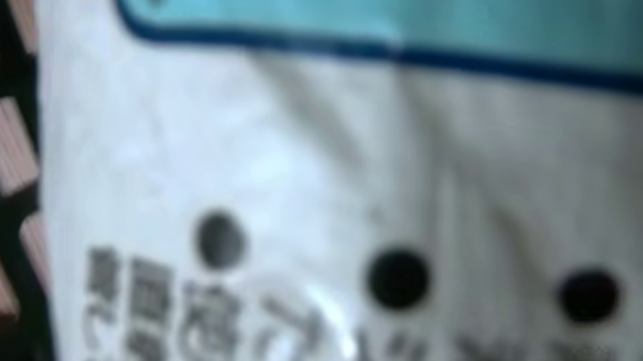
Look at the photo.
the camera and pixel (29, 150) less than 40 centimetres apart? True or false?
true

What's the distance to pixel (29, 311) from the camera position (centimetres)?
Its depth is about 17 centimetres.

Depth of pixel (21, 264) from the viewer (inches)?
Close to 7 inches.

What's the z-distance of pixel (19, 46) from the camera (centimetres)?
Depth: 16 centimetres.

